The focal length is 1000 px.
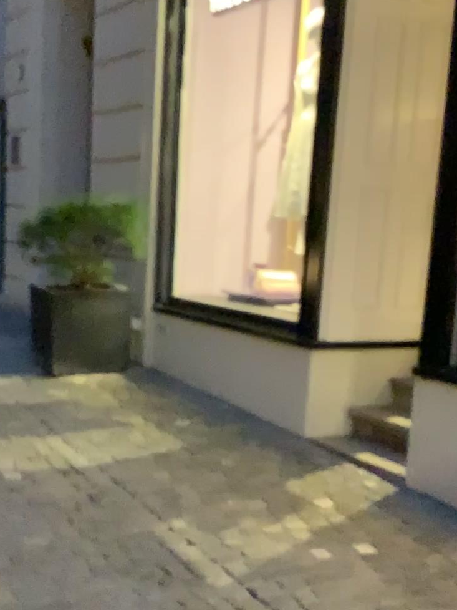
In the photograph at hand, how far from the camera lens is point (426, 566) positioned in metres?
3.88

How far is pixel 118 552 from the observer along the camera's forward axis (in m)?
3.77

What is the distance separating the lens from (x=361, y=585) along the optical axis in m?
3.67

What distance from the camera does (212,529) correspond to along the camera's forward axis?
4.15 m
